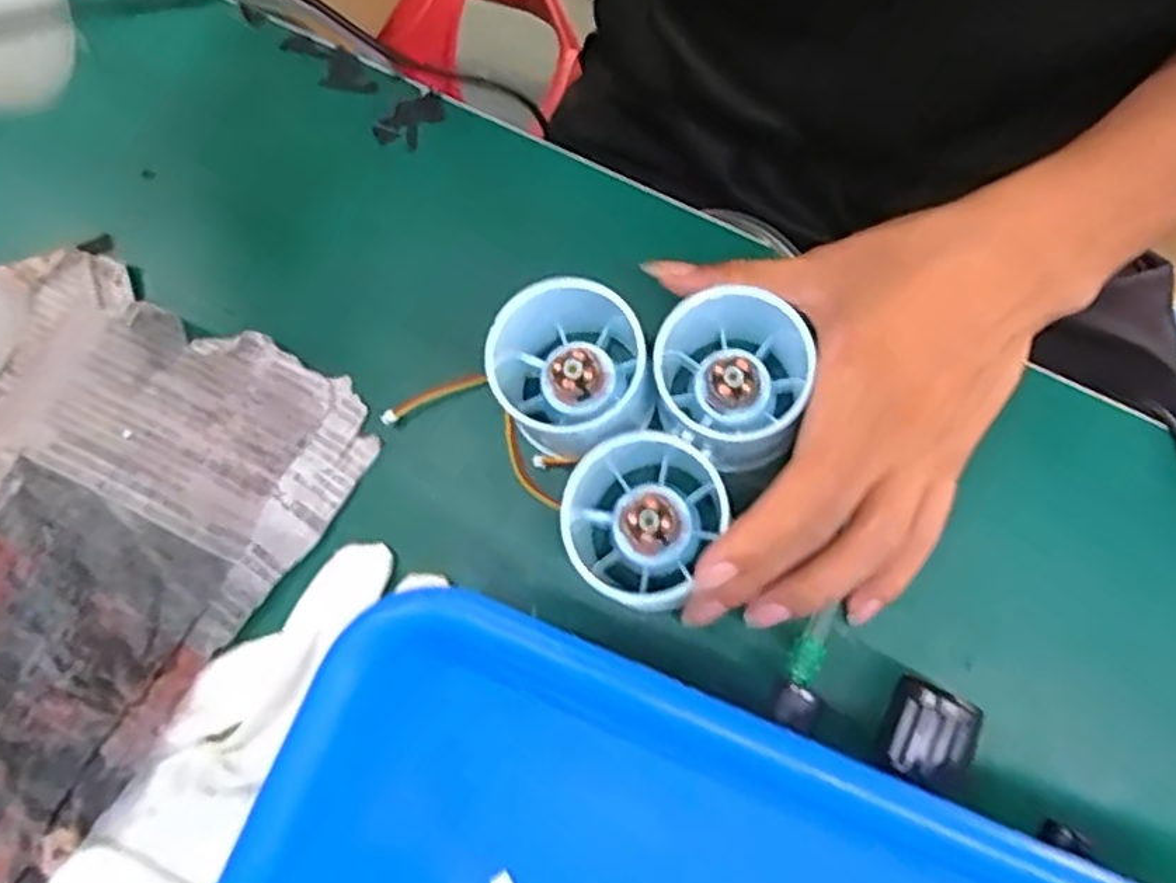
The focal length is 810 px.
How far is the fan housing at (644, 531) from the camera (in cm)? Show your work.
Opposite edges: (648, 429), (648, 612)
Real size ≈ 6.2 cm
Size in pixels = 612 - 429 = 183 px
Depth = focal length · real size / size in pixels = 810 · 6.2 / 183 = 27.4 cm
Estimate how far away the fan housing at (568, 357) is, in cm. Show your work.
Opposite edges: (570, 277), (570, 460)
Real size ≈ 6.4 cm
Size in pixels = 460 - 277 = 183 px
Depth = focal length · real size / size in pixels = 810 · 6.4 / 183 = 28.3 cm
